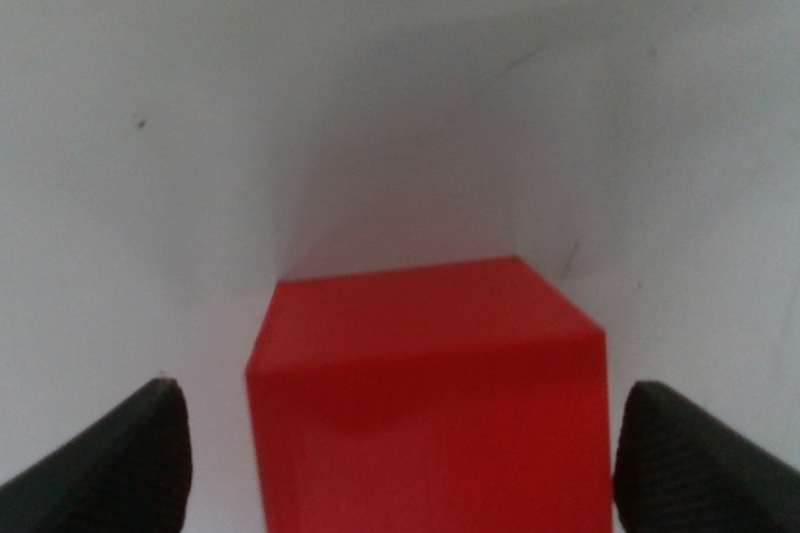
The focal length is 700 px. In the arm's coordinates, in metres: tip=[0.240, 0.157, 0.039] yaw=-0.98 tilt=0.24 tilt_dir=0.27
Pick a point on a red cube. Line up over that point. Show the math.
Red cube: at (429, 393)
Going straight down, the gripper lands at: (396, 446)
Offset right in the image: about 0.002 m
Offset up in the image: about 0.014 m
Image right, in the arm's axes = (cos(yaw), sin(yaw)) = (cos(-0.98), sin(-0.98)) = (0.557, -0.830)
Image up, in the arm's axes = (-sin(yaw), cos(yaw)) = (0.830, 0.557)
Move = offset right * image right + offset up * image up = 0.002 * (0.557, -0.830) + 0.014 * (0.830, 0.557) = (0.013, 0.006) m
Target = tip + move = (0.240, 0.157) + (0.013, 0.006) = (0.253, 0.163) m
Distance to move = sqrt(0.013^2 + 0.006^2) = 0.014 m
Lined up to begin with (within 0.02 m)? 0.014 < 0.02, so yes
